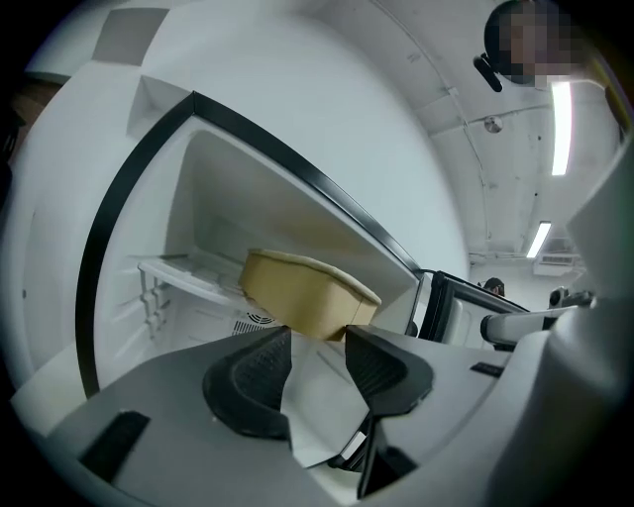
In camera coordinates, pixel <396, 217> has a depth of 70 cm.
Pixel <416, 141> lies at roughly 97 cm from the camera.
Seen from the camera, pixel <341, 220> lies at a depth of 14 cm.
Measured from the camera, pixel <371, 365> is 6 cm away.
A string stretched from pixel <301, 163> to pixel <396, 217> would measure 72 cm.
